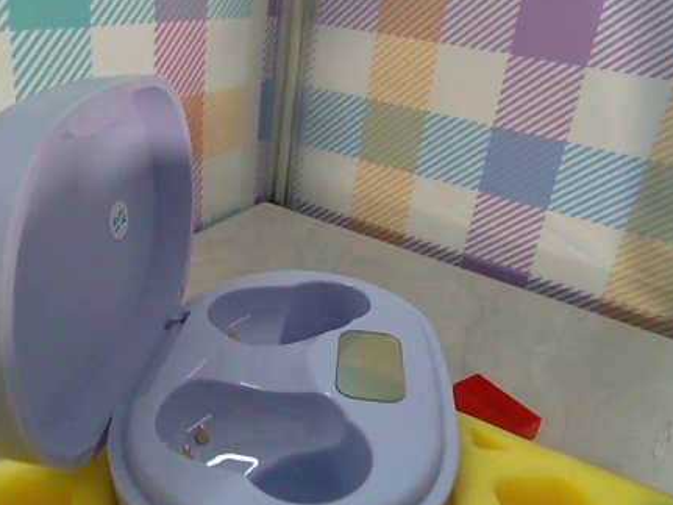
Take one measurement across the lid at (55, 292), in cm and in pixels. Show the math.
True size ≈ 3.9 cm
Endpoints: (39, 461), (75, 83)
Apparent size = √((75 - 39)² + (461 - 83)²) = 380 px
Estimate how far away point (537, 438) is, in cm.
48.5
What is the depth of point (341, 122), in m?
0.882
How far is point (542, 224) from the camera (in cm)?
76.8
